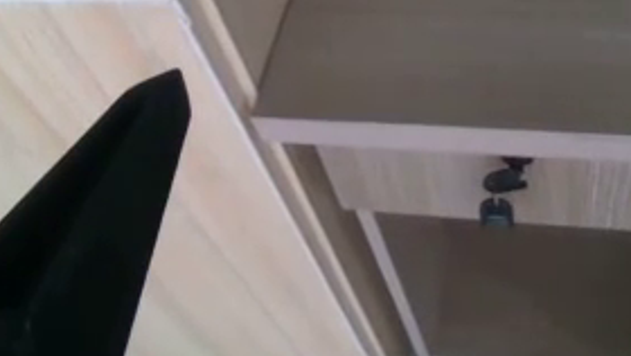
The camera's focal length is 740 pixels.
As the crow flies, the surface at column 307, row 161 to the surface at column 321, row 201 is 5.5 cm.
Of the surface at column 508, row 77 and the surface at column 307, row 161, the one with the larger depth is the surface at column 307, row 161.
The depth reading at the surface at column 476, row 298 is 95.9 cm.
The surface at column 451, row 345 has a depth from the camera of 93.5 cm.
